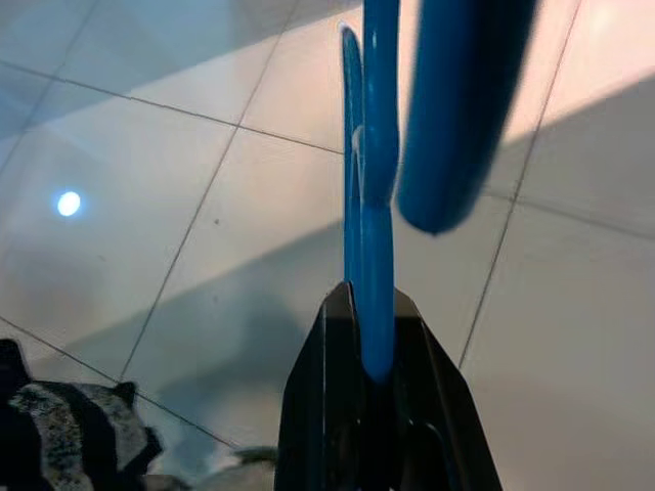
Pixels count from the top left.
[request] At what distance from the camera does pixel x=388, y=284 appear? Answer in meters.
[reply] 0.073
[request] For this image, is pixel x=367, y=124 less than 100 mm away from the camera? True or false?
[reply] true
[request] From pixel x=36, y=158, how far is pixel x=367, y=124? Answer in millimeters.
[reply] 1224
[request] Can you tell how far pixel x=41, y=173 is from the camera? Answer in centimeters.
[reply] 100.4
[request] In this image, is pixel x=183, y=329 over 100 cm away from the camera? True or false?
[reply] false
